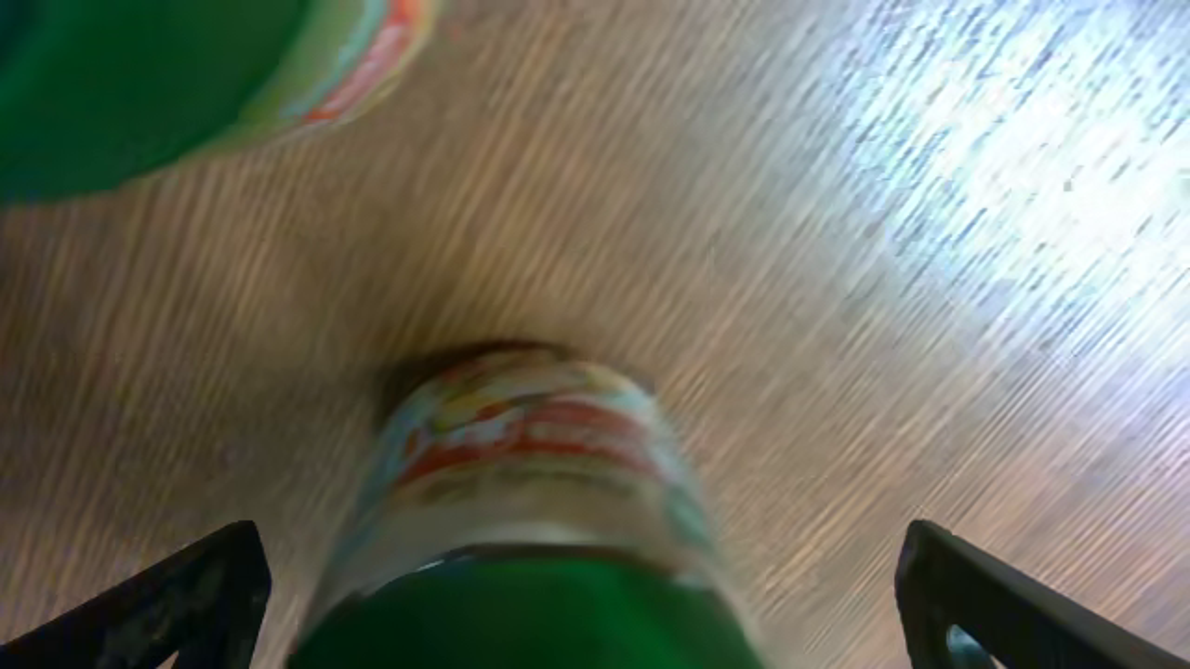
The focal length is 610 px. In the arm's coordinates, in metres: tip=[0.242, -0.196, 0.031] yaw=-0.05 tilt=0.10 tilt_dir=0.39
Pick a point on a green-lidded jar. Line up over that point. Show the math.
Green-lidded jar: at (530, 467)
Where the gripper would land: (573, 419)
Error right in the picture ≈ -0.009 m
Error up in the picture ≈ 0.020 m (measured parallel to the ground, though from here the point appears below the landing spot)
Picture right, in the arm's axes = (cos(yaw), sin(yaw)) = (cos(-0.05), sin(-0.05)) = (0.999, -0.050)
Picture up, in the arm's axes = (-sin(yaw), cos(yaw)) = (0.050, 0.999)
Move = error right · picture right + error up · picture up = -0.009 · (0.999, -0.050) + 0.020 · (0.050, 0.999) = (-0.008, 0.020) m
Target = tip + move = (0.242, -0.196) + (-0.008, 0.020) = (0.234, -0.176) m
Distance to move = √((-0.008)² + 0.020²) = 0.022 m
Lined up already (within 0.02 m)? 0.022 ≥ 0.02, so no
